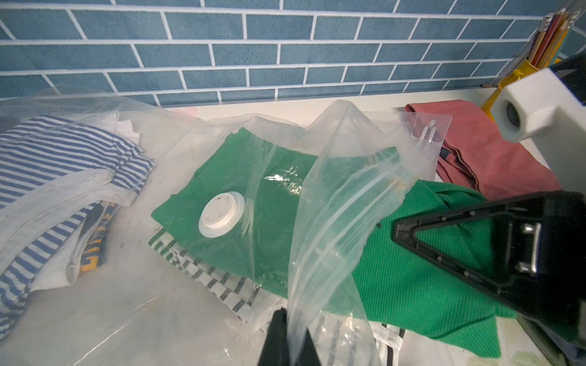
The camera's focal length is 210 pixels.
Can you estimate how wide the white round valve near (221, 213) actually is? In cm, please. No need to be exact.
4
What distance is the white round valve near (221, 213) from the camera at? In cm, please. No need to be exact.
22
